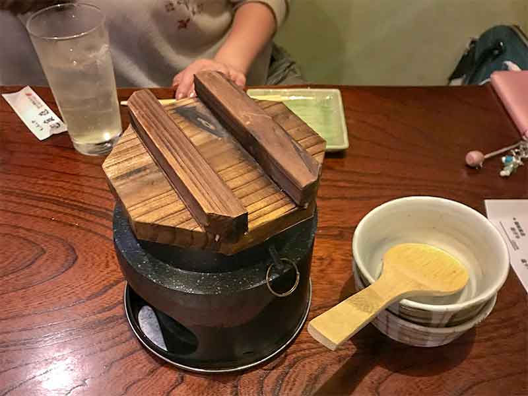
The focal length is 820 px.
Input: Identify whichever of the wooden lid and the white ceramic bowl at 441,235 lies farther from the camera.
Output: white ceramic bowl
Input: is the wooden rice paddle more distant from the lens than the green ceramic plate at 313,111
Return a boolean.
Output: False
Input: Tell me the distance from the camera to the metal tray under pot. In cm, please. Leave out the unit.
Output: 57.7
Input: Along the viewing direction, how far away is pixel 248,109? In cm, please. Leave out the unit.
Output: 61.1
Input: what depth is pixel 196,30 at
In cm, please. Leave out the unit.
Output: 105.4
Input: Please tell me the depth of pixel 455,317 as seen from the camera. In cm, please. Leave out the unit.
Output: 61.2
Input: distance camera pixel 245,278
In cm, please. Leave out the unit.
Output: 58.4
